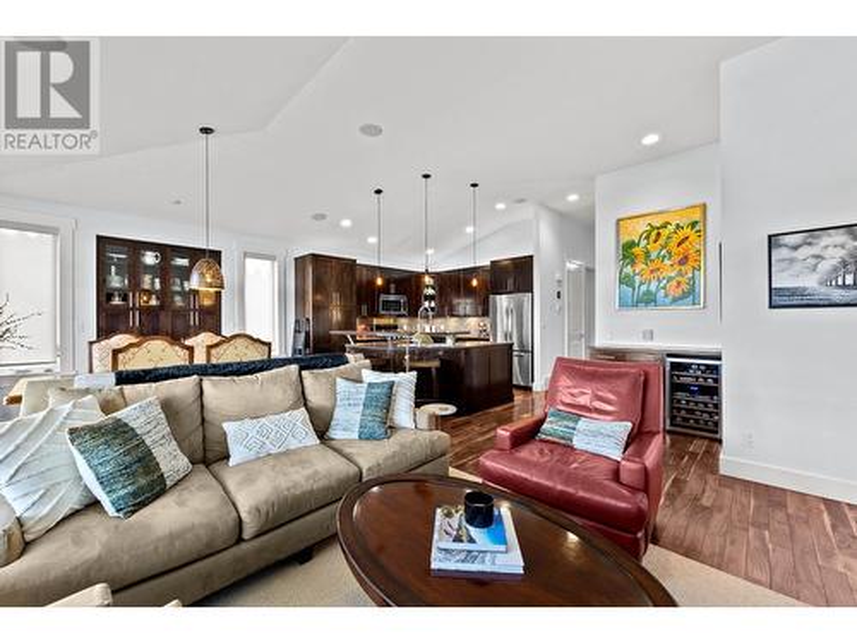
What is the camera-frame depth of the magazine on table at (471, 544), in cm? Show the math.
Opposite edges: (430, 556), (523, 556)
Physical size parallel to the image plane ≈ 29.6 cm
Size in pixels = 523 - 430 = 93 px
Focal length ≈ 370 px
Depth = focal length · physical size / size in pixels = 370 · 29.6 / 93 = 117.8 cm
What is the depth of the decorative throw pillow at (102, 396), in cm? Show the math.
Opposite edges: (48, 401), (124, 400)
Physical size parallel to the image plane ≈ 37.8 cm
Size in pixels = √((124 - 48)² + (401 - 400)²) = 76 px
Depth = focal length · physical size / size in pixels = 370 · 37.8 / 76 = 184.0 cm
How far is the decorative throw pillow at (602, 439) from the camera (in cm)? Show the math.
Opposite edges: (575, 427), (627, 443)
Physical size parallel to the image plane ≈ 32.1 cm
Size in pixels = √((627 - 575)² + (443 - 427)²) = 54 px
Depth = focal length · physical size / size in pixels = 370 · 32.1 / 54 = 219.9 cm
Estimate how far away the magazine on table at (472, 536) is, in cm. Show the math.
Opposite edges: (434, 530), (507, 532)
Physical size parallel to the image plane ≈ 25.1 cm
Size in pixels = √((507 - 434)² + (532 - 530)²) = 73 px
Depth = focal length · physical size / size in pixels = 370 · 25.1 / 73 = 127.2 cm
